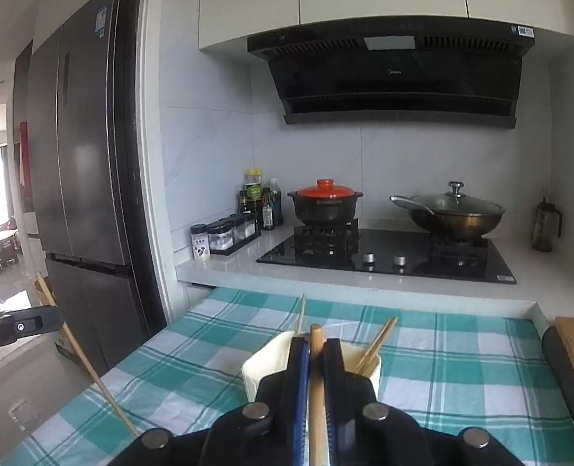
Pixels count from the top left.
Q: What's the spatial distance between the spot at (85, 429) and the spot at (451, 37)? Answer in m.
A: 1.268 m
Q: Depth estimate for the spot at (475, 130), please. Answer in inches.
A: 41.2 in
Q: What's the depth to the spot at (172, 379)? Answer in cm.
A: 55.1 cm
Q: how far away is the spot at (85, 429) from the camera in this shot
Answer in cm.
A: 40.3 cm
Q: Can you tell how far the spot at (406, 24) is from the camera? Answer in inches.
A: 29.2 in
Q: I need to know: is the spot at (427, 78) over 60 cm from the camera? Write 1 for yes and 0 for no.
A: 1
